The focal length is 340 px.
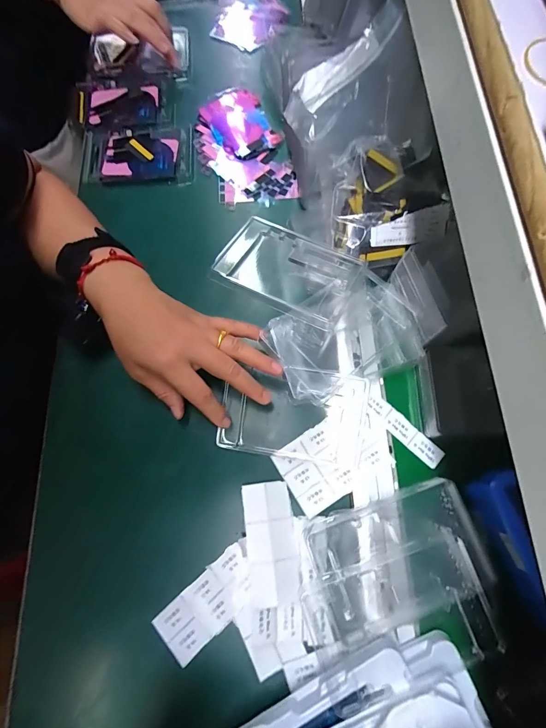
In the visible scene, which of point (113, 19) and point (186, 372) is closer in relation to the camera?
point (186, 372)

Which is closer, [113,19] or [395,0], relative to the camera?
[395,0]

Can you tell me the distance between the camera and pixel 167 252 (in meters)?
0.427

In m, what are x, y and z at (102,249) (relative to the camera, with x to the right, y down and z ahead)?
(-0.154, -0.103, 0.309)

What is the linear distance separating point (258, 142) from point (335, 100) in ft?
0.419

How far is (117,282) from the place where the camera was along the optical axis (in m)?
0.296

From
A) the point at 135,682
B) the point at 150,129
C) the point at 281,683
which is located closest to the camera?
the point at 281,683

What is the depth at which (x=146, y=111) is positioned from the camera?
1.458 ft

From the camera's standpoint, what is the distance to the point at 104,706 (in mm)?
359

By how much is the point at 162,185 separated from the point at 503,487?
0.465 m

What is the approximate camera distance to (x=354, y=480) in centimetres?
31.5

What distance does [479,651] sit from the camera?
252 mm

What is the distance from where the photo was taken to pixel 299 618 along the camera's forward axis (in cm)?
28.9

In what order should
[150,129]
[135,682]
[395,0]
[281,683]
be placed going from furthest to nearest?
[150,129] → [135,682] → [281,683] → [395,0]

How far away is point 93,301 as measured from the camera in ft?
0.974

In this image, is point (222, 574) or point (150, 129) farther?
point (150, 129)

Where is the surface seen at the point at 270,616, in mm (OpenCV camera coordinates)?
(-2, 212, 288)

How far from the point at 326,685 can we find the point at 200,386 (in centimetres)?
24.8

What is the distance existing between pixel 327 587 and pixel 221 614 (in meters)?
0.093

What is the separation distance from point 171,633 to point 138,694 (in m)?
0.161

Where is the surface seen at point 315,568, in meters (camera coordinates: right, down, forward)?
(0.037, 0.177, 0.297)

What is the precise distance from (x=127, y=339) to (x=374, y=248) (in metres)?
0.246

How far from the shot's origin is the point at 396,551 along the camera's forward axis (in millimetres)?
300
